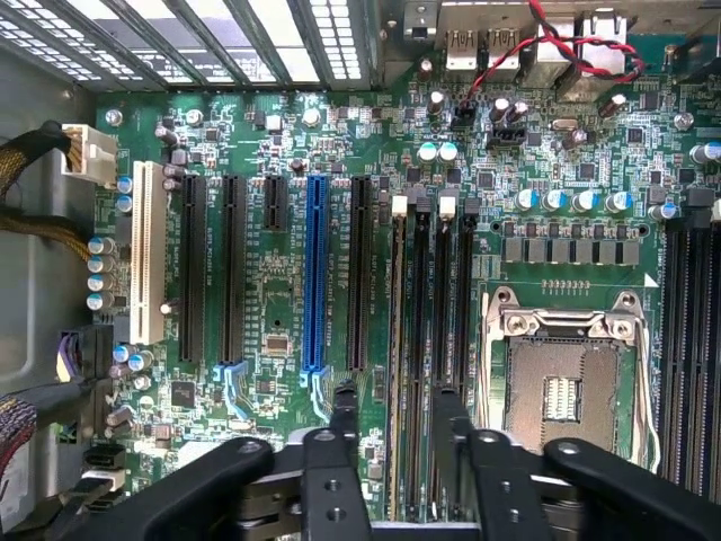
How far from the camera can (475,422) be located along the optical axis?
205 mm

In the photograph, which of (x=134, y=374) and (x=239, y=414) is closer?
(x=239, y=414)

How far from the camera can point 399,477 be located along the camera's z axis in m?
0.209

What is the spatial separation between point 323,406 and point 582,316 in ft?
0.412

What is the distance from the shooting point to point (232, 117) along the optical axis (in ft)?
0.707

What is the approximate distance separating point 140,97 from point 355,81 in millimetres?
108

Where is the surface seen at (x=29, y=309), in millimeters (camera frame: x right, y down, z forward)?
(-146, 15, 195)

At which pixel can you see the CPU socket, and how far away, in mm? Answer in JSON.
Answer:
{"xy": [563, 383], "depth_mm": 203}

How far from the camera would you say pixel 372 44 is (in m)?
0.169

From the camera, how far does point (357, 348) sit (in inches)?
8.17

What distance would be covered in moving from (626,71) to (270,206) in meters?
0.172

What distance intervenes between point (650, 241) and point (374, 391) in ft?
0.475

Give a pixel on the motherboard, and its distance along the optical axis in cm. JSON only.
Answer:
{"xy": [270, 293], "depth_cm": 21.6}

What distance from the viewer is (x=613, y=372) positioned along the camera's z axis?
201 millimetres

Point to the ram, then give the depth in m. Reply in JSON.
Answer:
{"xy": [397, 338], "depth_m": 0.207}

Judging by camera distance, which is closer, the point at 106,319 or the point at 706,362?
the point at 706,362

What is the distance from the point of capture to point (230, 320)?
209 millimetres

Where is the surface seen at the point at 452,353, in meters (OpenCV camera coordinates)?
(0.043, 0.036, 0.206)

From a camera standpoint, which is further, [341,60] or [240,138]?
[240,138]

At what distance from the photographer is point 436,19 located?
18.0 cm
